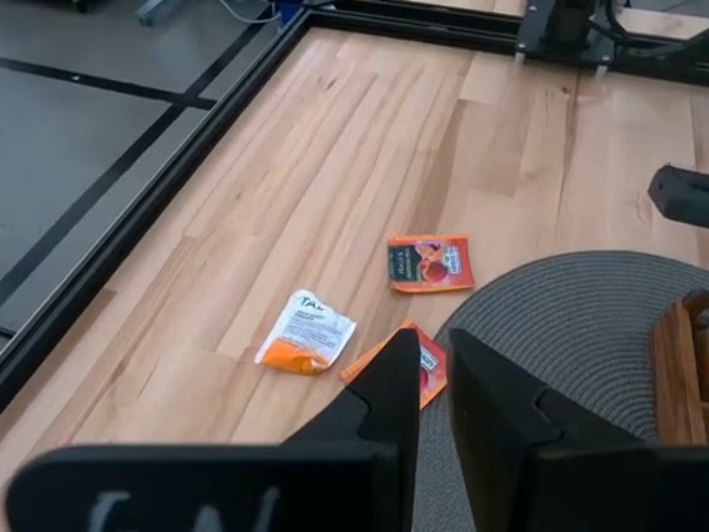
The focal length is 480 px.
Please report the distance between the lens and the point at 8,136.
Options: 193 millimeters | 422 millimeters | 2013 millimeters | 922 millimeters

2013 millimeters

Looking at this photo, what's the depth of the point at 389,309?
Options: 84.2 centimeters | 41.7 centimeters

41.7 centimeters

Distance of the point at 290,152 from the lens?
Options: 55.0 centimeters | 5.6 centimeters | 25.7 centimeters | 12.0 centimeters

55.0 centimeters

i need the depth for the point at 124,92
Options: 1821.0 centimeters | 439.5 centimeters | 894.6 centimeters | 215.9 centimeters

215.9 centimeters

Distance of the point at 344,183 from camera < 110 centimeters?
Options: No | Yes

Yes

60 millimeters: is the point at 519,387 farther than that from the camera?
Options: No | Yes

Yes

